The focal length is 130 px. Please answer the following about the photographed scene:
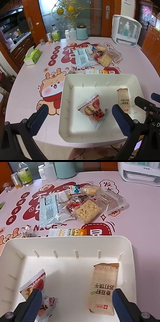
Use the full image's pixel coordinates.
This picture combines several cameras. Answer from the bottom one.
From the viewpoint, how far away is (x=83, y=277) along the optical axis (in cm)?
30.0

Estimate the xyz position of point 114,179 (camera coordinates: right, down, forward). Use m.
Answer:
(0.185, -0.338, 0.587)

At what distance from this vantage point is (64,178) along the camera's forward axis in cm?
64.4

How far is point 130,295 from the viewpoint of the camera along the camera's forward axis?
0.652 ft

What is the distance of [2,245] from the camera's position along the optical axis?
1.350 feet

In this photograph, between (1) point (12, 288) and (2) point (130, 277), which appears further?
(1) point (12, 288)

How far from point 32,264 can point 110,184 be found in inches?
19.78

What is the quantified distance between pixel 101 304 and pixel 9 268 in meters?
0.26

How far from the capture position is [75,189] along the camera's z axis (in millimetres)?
524

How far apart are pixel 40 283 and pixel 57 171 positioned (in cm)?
62.0

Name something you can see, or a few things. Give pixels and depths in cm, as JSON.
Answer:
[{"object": "white plastic tray", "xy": [127, 247], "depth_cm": 25.6}]

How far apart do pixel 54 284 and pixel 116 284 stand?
0.509 ft

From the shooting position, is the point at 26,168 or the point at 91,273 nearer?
the point at 91,273

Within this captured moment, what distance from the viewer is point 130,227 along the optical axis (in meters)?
0.38

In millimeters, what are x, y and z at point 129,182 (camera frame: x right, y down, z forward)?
(256, -321, 561)

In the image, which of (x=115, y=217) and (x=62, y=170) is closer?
(x=115, y=217)

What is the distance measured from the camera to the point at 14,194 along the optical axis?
0.66 m

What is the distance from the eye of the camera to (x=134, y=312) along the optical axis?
0.07 metres
